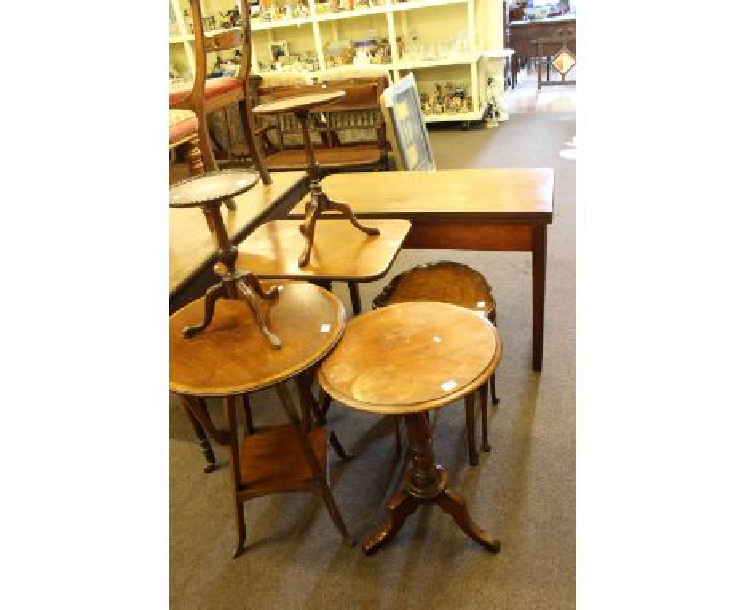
What distance separates the rectangular mahogany table at (462, 216) from the camera? In m, please.
=> 2.71 m.
Who's farther from the camera here, the picture frame leaning or pixel (521, 427)?
=> The picture frame leaning.
What's the camera depth reading for pixel (522, 285)? In m, please.
=> 3.63 m.
How far would I have to move to get from the rectangular mahogany table at (462, 216) to the picture frame leaning at (407, 126) in a straight line? In m, please.
=> 1.89 m.
